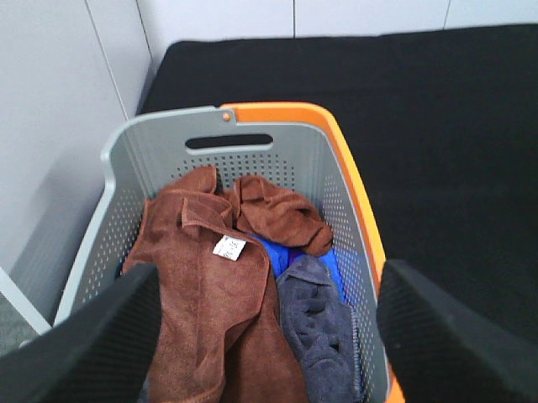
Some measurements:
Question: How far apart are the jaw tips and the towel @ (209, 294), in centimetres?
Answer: Approximately 30.7 cm.

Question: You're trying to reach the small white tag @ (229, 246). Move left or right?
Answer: My answer: left.

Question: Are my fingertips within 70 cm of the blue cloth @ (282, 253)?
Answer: yes

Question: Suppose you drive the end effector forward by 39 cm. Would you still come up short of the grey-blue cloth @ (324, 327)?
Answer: no

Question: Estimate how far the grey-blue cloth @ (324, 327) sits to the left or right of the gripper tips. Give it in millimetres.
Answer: That's 60 mm right.

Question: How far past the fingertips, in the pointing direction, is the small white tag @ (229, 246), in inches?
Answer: Around 11.8 in forward.

